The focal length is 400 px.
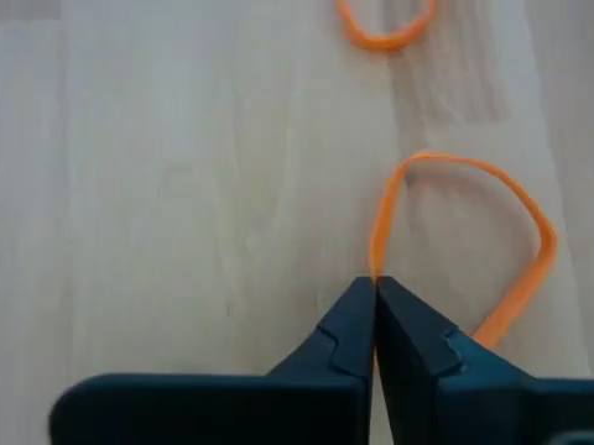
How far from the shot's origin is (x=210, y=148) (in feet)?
0.383

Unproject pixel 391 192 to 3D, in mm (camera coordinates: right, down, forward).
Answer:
(27, -9, 113)

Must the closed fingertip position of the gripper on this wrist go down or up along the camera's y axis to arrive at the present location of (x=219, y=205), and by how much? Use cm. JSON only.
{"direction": "up", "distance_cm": 2.5}

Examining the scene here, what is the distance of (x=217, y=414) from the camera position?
0.036 metres

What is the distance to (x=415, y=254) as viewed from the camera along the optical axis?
0.111 meters

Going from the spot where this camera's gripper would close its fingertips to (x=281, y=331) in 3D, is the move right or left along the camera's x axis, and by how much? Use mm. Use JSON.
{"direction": "left", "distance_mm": 24}

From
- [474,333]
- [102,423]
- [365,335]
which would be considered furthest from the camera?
[474,333]

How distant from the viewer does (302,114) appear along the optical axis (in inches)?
4.63

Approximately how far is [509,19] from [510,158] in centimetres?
4.6

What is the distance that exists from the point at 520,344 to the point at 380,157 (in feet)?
0.219

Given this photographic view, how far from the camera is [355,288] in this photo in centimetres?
9.4

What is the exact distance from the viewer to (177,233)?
4.47 inches

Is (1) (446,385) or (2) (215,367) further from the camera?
(2) (215,367)

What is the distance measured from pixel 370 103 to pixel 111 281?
0.289 feet

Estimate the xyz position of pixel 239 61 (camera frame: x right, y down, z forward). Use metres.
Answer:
(-0.017, -0.048, 0.120)

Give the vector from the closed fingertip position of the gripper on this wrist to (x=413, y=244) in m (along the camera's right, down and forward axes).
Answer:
(0.013, -0.014, 0.004)

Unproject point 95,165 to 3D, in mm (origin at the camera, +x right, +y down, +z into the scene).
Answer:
(-56, -16, 117)

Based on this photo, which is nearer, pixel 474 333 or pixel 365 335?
pixel 365 335

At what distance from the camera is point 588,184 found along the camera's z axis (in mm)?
113

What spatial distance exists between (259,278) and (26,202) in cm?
6.7

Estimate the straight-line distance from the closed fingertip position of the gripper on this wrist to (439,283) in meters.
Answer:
0.021

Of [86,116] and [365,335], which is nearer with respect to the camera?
[365,335]

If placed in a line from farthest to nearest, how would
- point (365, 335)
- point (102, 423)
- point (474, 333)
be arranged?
point (474, 333), point (365, 335), point (102, 423)

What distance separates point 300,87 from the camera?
11.9 cm

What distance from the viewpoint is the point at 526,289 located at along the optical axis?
108mm

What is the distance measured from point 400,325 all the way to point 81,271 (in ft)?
0.285

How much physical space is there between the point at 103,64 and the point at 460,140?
10.7cm
